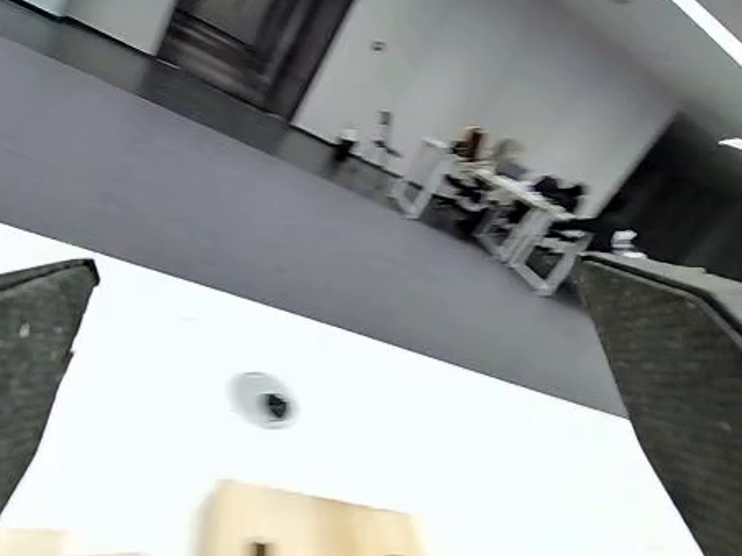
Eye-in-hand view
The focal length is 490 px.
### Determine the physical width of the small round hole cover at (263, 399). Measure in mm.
Probably around 47mm.

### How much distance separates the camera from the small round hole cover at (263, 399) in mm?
About 378mm.

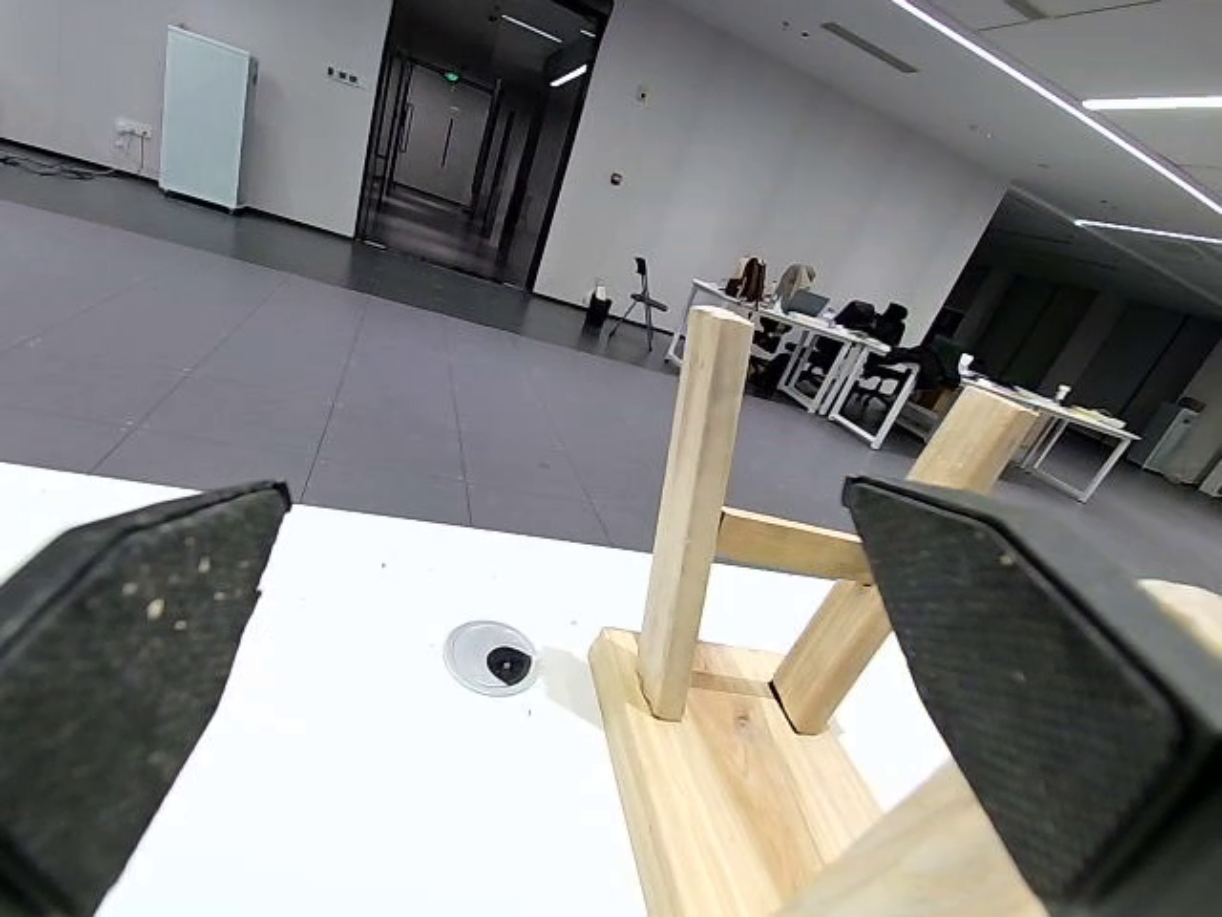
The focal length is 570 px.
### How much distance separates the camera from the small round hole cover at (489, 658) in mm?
About 339mm.

